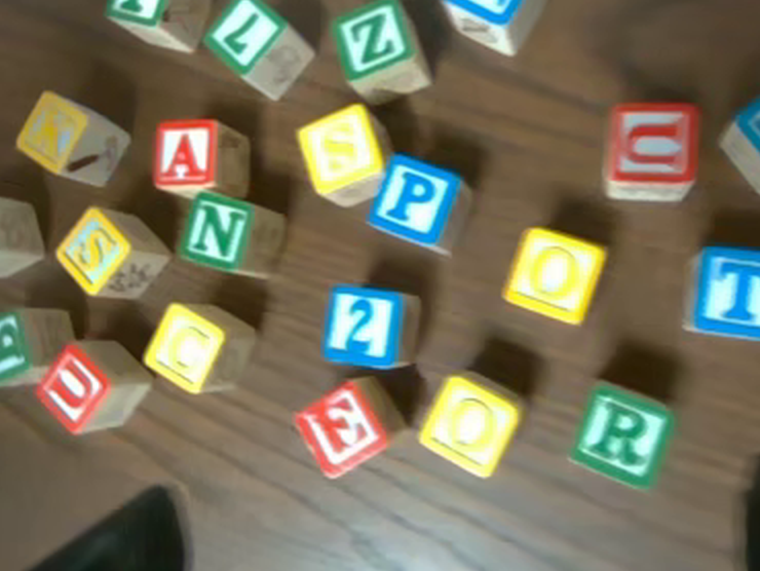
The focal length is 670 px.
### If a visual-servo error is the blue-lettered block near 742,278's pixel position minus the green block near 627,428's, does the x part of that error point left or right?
right

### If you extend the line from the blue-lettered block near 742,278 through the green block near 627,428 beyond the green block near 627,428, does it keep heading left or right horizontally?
left

